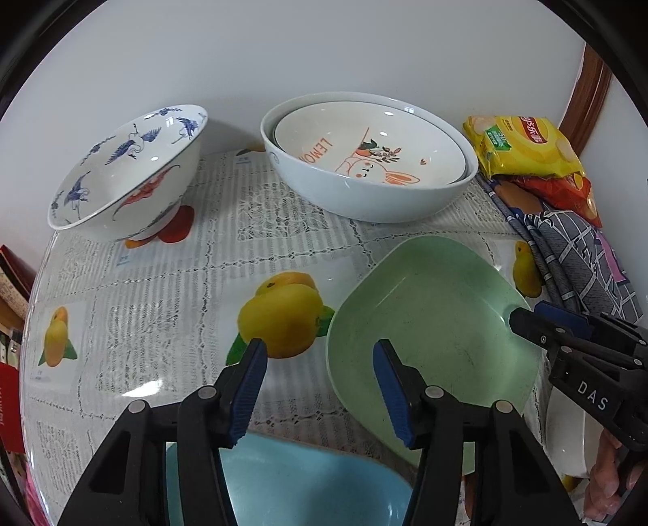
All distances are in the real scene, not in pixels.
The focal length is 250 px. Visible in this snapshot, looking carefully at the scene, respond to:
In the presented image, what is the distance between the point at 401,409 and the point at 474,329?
0.413 ft

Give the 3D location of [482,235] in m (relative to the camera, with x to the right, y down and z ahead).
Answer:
(0.159, -0.046, 0.205)

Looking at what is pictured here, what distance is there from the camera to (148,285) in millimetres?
171

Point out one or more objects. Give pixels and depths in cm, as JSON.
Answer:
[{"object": "lemon bowl", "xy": [373, 149], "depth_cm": 25.0}, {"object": "crane-painted bowl", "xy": [125, 173], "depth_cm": 20.1}, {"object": "green plate", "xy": [438, 323], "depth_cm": 16.4}, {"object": "bench", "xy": [170, 283], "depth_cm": 17.3}, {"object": "blue plate", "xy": [299, 481], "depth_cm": 10.1}, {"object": "big white bowl", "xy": [364, 194], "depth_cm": 14.7}]

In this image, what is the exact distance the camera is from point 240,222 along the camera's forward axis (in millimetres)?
204

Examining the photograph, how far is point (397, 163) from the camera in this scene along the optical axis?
0.238m

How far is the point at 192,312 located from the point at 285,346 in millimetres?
73

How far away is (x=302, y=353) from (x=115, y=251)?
212 millimetres

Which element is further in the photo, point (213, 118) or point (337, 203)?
point (213, 118)

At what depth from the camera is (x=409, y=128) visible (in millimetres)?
230

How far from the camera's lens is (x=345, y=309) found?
0.139 metres

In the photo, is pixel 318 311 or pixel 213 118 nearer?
pixel 318 311

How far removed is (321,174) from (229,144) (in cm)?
20.2

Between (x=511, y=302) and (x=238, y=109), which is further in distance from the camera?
(x=238, y=109)

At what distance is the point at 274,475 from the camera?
10.2 centimetres

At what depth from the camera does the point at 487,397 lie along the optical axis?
0.136 metres

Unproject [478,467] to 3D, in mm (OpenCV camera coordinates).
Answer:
(51, 59, 50)

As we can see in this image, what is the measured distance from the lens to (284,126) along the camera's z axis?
20.2 cm
